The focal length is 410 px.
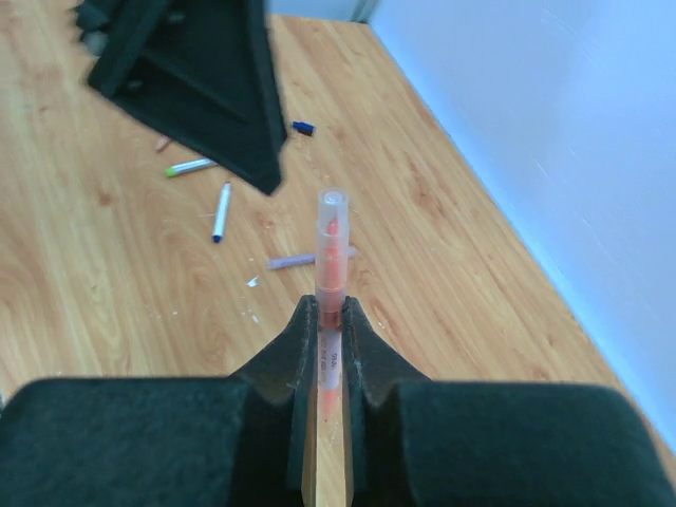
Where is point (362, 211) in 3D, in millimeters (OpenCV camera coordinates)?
(39, -55, 572)

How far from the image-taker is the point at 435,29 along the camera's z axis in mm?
770

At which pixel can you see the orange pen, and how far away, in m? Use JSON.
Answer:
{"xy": [332, 259], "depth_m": 0.118}

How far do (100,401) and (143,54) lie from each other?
149 mm

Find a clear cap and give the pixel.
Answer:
(333, 209)

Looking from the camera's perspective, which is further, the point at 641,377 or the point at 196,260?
the point at 641,377

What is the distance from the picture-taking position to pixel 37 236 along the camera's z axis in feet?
1.232

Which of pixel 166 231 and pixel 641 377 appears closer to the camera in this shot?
pixel 166 231

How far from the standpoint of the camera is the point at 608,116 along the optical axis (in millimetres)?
581

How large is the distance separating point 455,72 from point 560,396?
826mm

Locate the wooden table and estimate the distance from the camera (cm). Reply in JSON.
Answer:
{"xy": [106, 275], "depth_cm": 38.4}

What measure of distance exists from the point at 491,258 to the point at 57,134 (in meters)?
0.597

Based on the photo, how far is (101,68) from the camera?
0.477 ft

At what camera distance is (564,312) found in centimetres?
65.2

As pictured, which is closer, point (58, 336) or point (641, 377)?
point (58, 336)

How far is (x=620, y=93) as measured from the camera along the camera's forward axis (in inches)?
22.22

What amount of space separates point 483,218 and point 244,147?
58.1cm

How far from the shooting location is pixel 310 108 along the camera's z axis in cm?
64.0

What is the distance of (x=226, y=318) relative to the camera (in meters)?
0.413

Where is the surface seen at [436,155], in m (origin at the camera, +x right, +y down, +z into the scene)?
(0.179, -0.168, 0.723)
